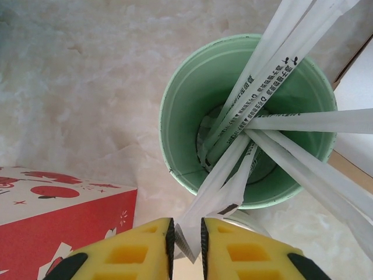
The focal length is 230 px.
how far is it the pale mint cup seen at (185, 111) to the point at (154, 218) 16.5cm
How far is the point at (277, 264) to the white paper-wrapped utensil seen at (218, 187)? 7.9cm
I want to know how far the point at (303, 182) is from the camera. 11.2cm
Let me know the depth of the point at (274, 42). 12.6cm
